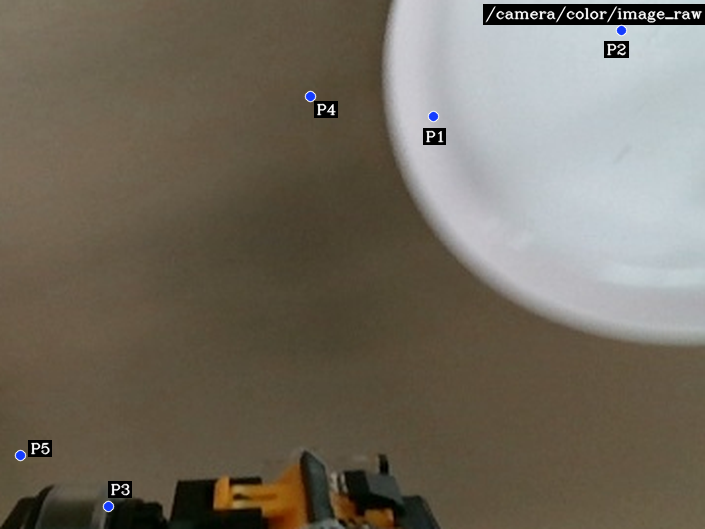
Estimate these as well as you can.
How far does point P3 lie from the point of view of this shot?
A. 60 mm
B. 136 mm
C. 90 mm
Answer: B. 136 mm
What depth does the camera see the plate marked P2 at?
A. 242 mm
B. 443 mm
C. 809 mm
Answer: A. 242 mm
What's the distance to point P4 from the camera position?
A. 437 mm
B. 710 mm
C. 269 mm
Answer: C. 269 mm
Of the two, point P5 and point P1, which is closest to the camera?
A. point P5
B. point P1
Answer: B. point P1
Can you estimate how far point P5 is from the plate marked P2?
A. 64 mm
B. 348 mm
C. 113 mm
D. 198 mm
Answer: B. 348 mm
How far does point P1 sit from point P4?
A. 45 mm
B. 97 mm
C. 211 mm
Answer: A. 45 mm
